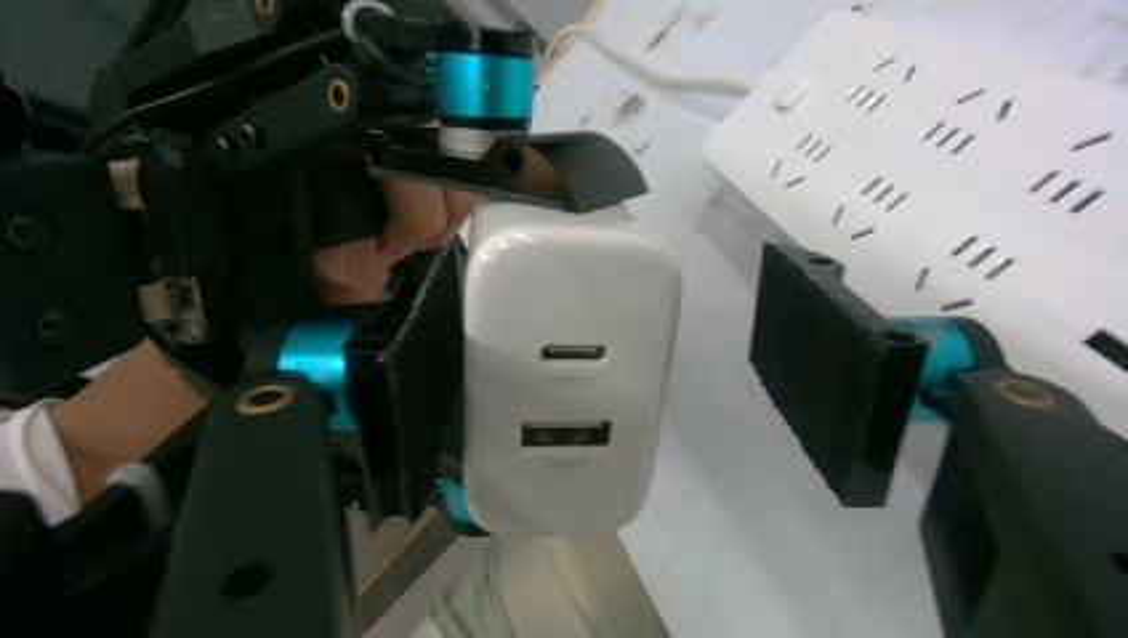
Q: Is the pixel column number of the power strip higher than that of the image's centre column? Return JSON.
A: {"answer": "yes"}
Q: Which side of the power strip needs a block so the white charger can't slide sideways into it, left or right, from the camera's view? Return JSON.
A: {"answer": "left"}
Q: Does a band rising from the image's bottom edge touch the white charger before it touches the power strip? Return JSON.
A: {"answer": "yes"}
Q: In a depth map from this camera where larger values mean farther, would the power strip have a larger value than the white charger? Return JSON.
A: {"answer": "yes"}
